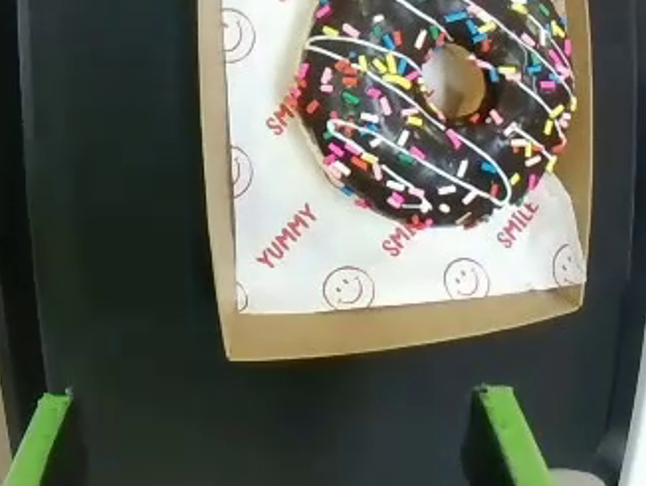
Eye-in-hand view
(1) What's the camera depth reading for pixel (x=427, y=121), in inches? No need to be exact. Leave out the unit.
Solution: 8
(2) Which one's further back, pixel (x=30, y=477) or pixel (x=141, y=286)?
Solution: pixel (x=141, y=286)
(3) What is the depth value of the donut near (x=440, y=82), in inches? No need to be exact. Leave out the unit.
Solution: 9
